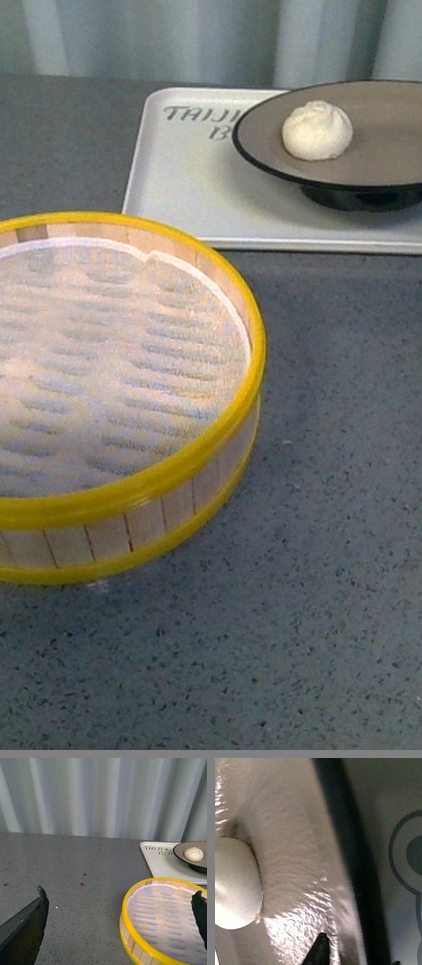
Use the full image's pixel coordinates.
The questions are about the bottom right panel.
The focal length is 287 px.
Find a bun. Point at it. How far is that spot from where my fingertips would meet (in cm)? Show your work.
Where the fingertips would meet: at (332, 940), depth ≈ 10.0 cm
Bun: at (226, 884), depth ≈ 15.1 cm
Ahead = object depth - fingertip depth = 15.1 - 10.0 = 5.1 cm
Right of the fingertips ≈ -5.2 cm
Down from the fingertips ≈ -1.8 cm
Distance = √(ahead² + right² + down²) = √(5.1² + (-5.2)² + (-1.8)²) = 7.5 cm
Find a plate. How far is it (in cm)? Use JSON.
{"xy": [288, 843], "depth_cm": 12.7}
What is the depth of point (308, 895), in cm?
12.1
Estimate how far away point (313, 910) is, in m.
0.120
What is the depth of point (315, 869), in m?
0.113
